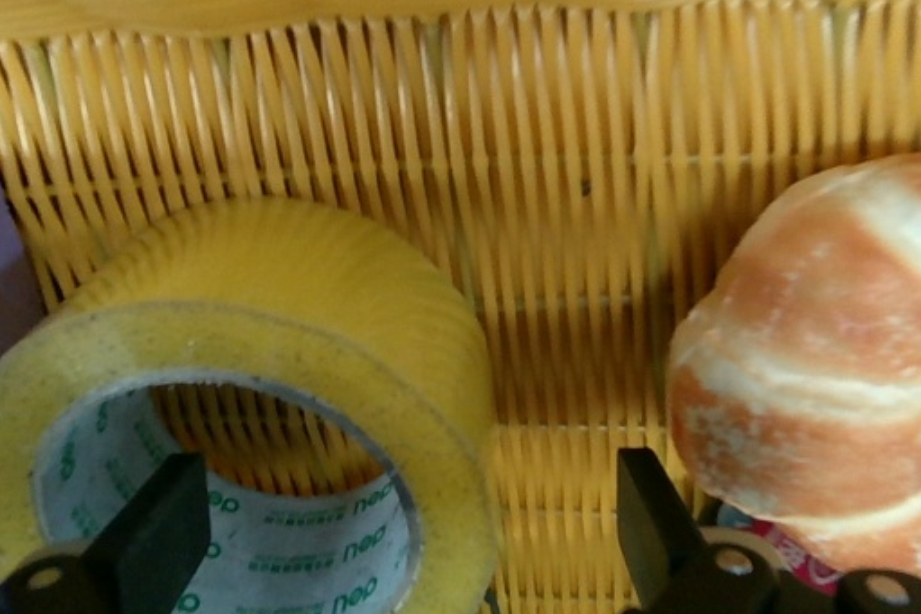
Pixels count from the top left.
Query: First claim: the translucent yellowish tape roll is not nearer the camera than the glazed-looking tan croissant. Second claim: the glazed-looking tan croissant is not nearer the camera than the translucent yellowish tape roll. Which is accurate, the first claim or the second claim?
(a) the second claim
(b) the first claim
Result: (b)
Query: Turned a quarter turn clockwise, would the glazed-looking tan croissant sit above the translucent yellowish tape roll in the picture?
(a) no
(b) yes
Result: (a)
Query: Someone behind the camera is looking at the glazed-looking tan croissant. Which way should they turn their head to see the translucent yellowish tape roll, right or left?
(a) left
(b) right
Result: (a)
Query: If you ran a tape measure from the lens to each object, which of the translucent yellowish tape roll or the glazed-looking tan croissant would give the larger reading?
(a) the glazed-looking tan croissant
(b) the translucent yellowish tape roll
Result: (b)
